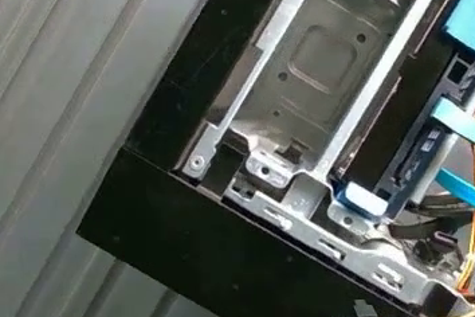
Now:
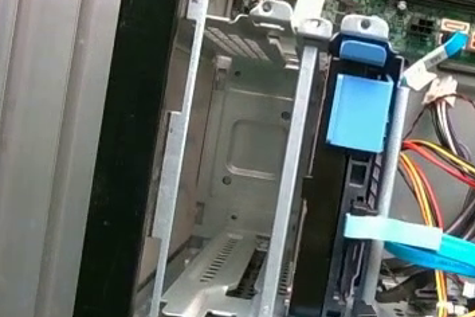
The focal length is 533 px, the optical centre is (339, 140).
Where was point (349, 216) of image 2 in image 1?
[443, 99]
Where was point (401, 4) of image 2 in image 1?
out of view
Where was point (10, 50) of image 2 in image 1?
out of view
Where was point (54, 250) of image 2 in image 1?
[94, 79]
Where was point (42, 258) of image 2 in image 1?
[80, 83]
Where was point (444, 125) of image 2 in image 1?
out of view
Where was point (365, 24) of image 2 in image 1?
out of view
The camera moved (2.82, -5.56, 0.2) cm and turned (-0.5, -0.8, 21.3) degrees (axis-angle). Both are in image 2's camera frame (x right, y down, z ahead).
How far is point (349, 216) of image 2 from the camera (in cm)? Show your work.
In image 1: (443, 99)
Lens distortion: small
Corrected for the turn = (443, 99) rotated by (0.5, 0.8, -21.3) degrees = (428, 58)
Disparity in y = 58 − 216 = -158 px
Pixels from centre = 58 − 140 = -82 px
Depth = (focal length × move down − pixels from centre × move ahead) ÷ disparity = (533 × (-5.56) − (-82) × 0.2) ÷ (-158) = (-2963.48 − (-16.4)) ÷ (-158) = -2947.08 ÷ (-158) = 18.7 cm
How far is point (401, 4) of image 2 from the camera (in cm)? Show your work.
In image 1: out of view, so can't triangulate
Depth by eye ≈ 33.0 cm
